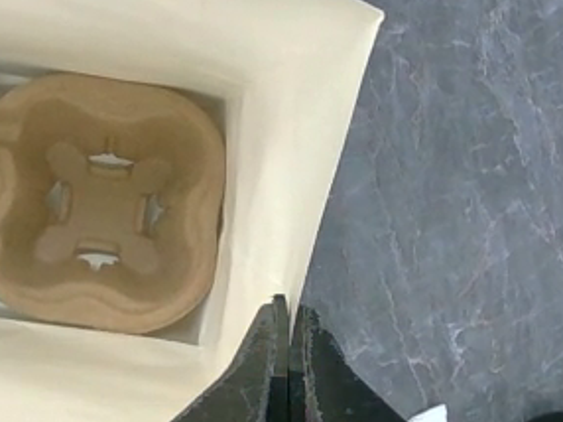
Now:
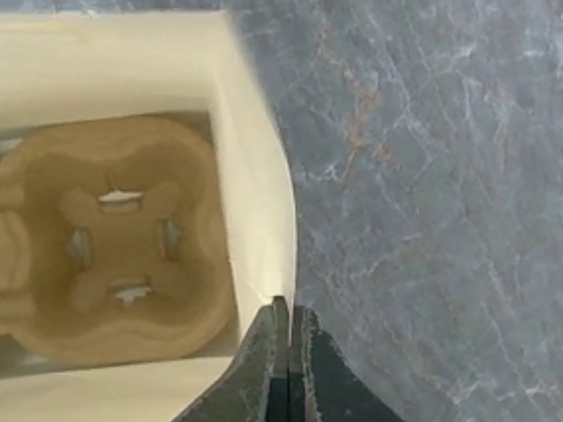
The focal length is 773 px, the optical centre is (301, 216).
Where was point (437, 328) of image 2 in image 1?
[335, 288]
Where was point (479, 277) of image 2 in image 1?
[381, 245]
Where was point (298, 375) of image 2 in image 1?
on the gripper
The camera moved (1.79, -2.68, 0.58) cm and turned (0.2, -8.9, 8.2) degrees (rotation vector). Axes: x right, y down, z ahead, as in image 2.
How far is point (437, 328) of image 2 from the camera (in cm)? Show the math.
Same point in image 1: (335, 288)
Lens distortion: small
With the camera's turn undone = (335, 288) rotated by (-0.2, 8.9, -8.2) degrees = (467, 278)
Shift in y = 278 - 328 = -50 px
Pixels from centre = 278 - 216 = 62 px
Depth = (focal length * move down - pixels from centre * move ahead) / shift = (773 * (-2.68) - 62 * 0.58) / (-50) = (-2071.64 - 35.96) / (-50) = -2107.6 / (-50) = 42.2 cm
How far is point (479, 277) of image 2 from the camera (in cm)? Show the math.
Same point in image 1: (381, 245)
Lens distortion: small
With the camera's turn undone = (381, 245) rotated by (-0.2, 8.9, -8.2) degrees = (509, 228)
Shift in y = 228 - 277 = -49 px
Pixels from centre = 228 - 216 = 12 px
Depth = (focal length * move down - pixels from centre * move ahead) / shift = (773 * (-2.68) - 12 * 0.58) / (-49) = (-2071.64 - 6.96) / (-49) = -2078.6 / (-49) = 42.4 cm
